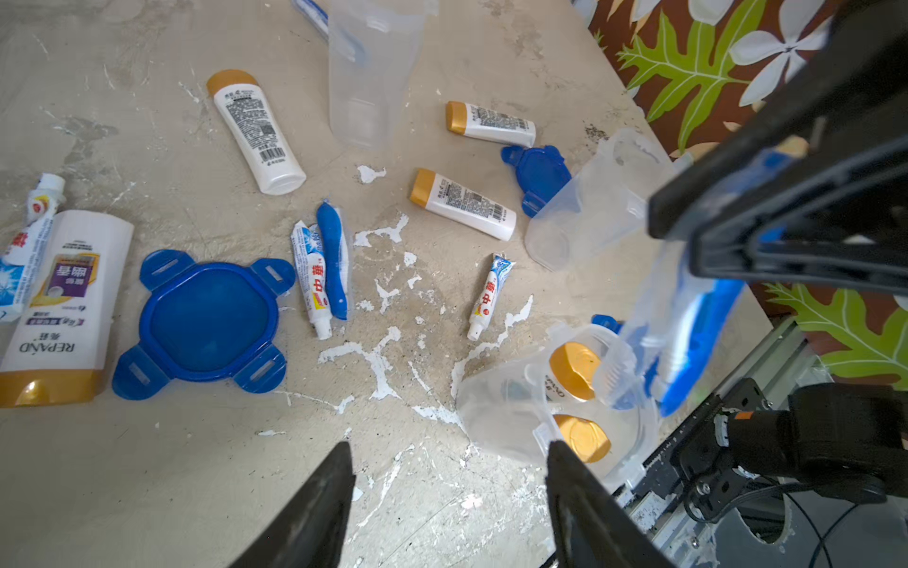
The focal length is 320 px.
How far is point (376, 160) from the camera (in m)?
0.35
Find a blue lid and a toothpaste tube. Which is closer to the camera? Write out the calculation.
Blue lid: at (540, 168), depth ~ 42.7 cm
Toothpaste tube: at (502, 265), depth ~ 34.2 cm
Comparison: 34.2 < 42.7
Closer: toothpaste tube
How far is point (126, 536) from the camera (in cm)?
19.2
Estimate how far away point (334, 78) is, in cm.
28.3
